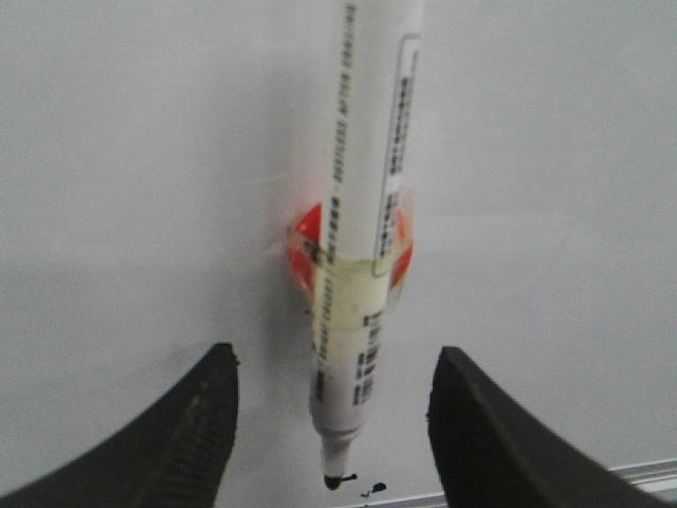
**Question:** what side of the red-orange disc at (394, 241) is the gripper on, horizontally speaking, in this image?
**Answer:** left

**Question:** Which vertical direction in image space increases the gripper's clearance from the marker at (360, 212)?
**Answer:** down

**Question:** What's the vertical direction in the image for the gripper to approach the red-orange disc at (394, 241)?
**Answer:** up

